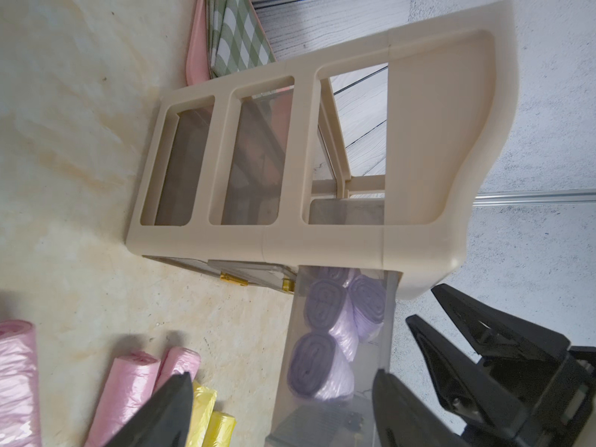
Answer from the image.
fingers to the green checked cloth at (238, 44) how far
Close to 0.412 m.
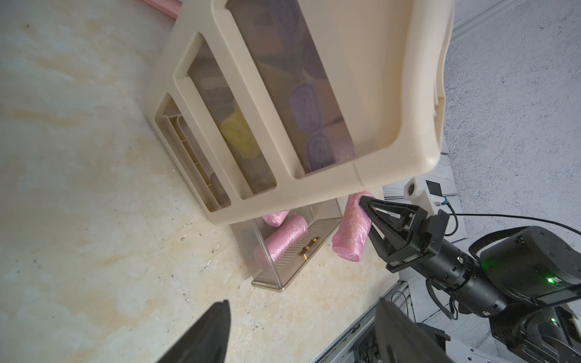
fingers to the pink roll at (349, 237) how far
Close to 0.192 m.
